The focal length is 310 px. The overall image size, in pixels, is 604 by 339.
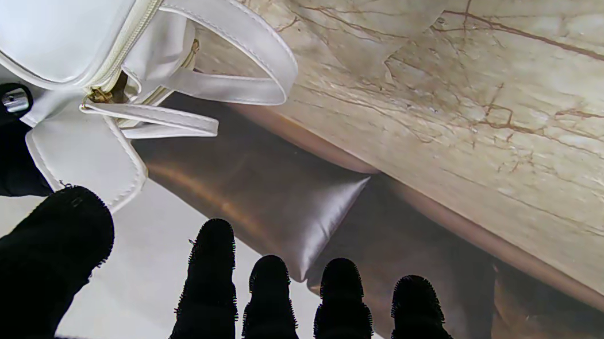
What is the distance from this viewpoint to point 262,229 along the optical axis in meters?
0.501

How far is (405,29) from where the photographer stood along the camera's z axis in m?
0.177

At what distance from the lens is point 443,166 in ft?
1.109

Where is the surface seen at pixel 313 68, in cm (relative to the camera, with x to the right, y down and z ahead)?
(0.9, -9.1, 29.3)

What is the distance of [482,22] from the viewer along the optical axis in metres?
0.146

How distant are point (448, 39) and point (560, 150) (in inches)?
4.06

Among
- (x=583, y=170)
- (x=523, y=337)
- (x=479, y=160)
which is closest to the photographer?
(x=583, y=170)

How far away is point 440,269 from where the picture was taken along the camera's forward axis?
0.472 metres

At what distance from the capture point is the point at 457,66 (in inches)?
7.19

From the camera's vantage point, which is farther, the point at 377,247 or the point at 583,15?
the point at 377,247

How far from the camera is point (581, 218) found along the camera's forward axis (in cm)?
26.8

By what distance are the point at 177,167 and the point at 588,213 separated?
52.5 centimetres

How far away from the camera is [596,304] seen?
1.446ft

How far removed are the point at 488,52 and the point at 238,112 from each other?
456mm

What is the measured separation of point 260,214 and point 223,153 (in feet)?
0.421

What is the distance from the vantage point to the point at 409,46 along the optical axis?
0.189 meters

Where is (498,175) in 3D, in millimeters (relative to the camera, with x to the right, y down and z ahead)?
(167, 6, 283)

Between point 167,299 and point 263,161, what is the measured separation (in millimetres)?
273

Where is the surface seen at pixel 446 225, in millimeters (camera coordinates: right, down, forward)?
(215, 84, 486)

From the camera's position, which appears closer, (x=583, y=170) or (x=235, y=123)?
(x=583, y=170)

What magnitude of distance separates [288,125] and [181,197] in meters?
0.222

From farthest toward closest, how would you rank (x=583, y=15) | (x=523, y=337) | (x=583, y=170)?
(x=523, y=337) → (x=583, y=170) → (x=583, y=15)

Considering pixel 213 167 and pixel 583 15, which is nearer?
pixel 583 15
